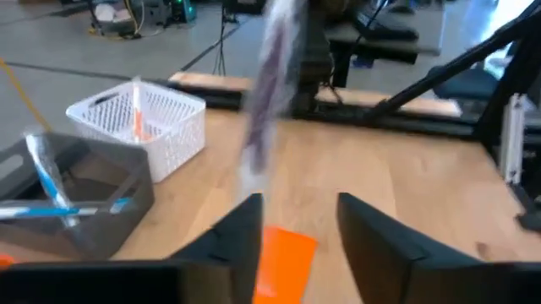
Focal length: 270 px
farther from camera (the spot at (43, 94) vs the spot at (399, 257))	the spot at (43, 94)
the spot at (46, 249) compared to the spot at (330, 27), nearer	the spot at (46, 249)
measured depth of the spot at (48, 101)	232 centimetres
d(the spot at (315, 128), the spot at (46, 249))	46 centimetres
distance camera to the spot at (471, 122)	55 centimetres
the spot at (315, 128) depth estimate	57 centimetres
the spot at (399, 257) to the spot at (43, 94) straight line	320 centimetres
